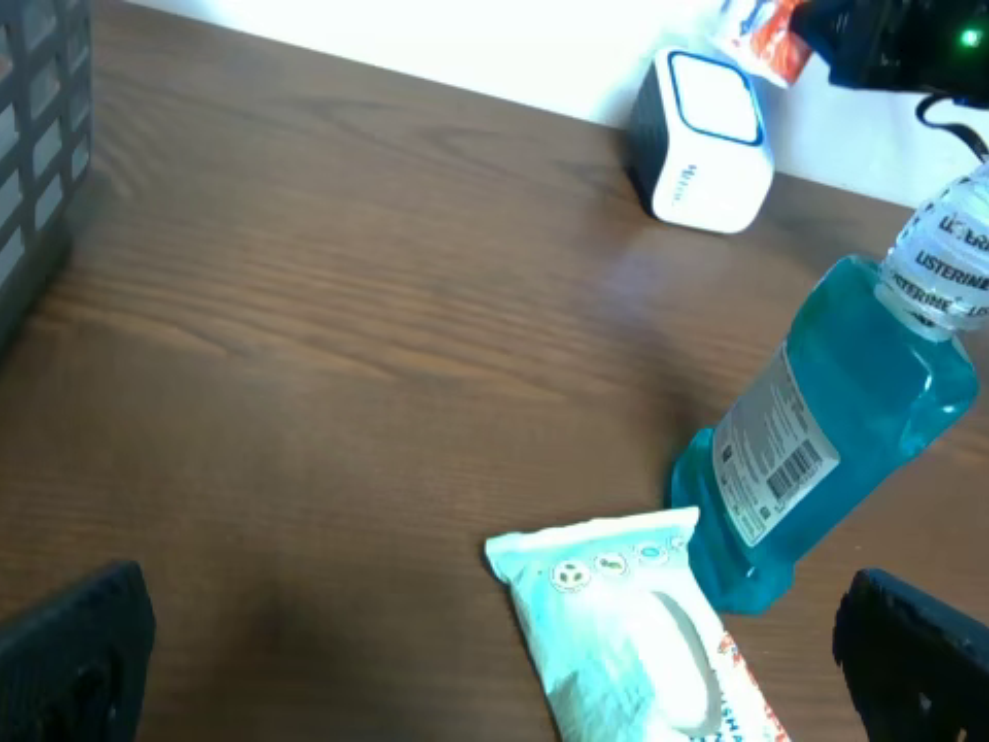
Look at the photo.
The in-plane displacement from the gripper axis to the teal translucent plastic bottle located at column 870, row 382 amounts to 11.3 centimeters right and 2.2 centimeters down.
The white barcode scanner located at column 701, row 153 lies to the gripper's right.
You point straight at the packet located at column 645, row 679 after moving 4.2 centimeters right and 10.1 centimeters down.
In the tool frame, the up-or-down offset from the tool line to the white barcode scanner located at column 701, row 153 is 0.6 centimeters up.
